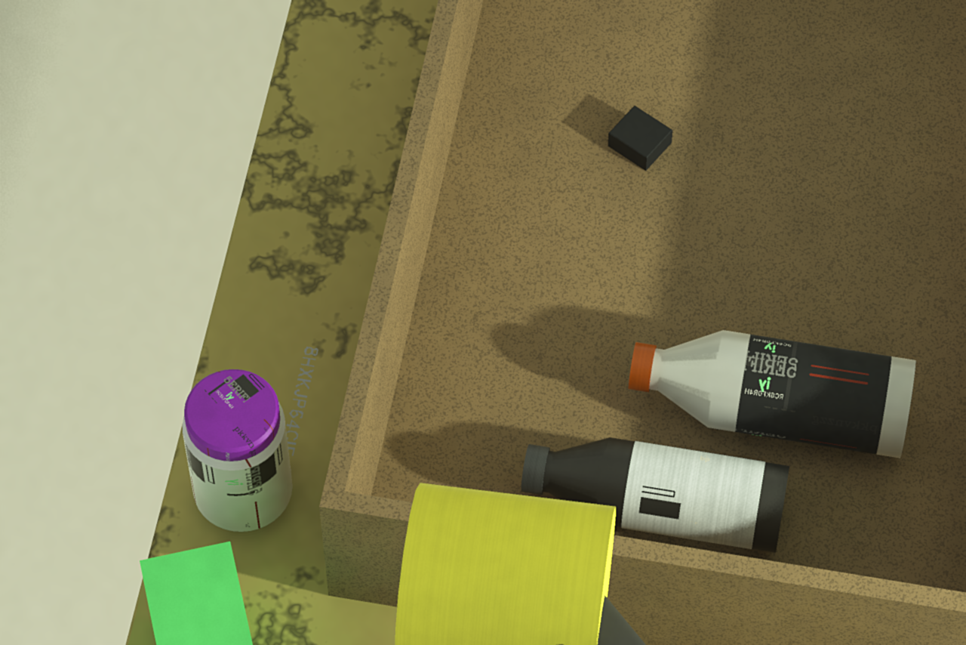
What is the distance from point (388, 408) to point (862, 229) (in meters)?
0.339

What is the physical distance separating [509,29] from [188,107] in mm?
825

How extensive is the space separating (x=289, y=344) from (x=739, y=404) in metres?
0.298

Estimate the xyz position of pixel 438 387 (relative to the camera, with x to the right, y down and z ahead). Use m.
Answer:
(-0.028, 0.042, 2.103)

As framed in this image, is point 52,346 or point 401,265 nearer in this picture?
point 401,265

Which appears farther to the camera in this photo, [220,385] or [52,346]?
[52,346]

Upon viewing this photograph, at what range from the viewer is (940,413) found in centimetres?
209.2

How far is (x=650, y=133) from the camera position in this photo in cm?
218.1

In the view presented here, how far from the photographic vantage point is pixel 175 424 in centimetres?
285.1

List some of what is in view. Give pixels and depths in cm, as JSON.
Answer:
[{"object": "bottle", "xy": [667, 489], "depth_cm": 200.8}]

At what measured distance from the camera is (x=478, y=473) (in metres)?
2.072

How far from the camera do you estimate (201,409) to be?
1977 millimetres

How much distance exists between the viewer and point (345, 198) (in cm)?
217.9

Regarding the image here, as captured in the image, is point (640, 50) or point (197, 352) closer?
point (640, 50)

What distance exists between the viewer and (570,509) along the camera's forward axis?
1.599 metres

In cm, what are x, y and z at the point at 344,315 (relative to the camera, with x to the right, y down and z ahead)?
(-9.0, -0.5, 213.4)

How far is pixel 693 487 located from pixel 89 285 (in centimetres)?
104.1

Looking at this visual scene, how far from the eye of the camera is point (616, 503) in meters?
2.013
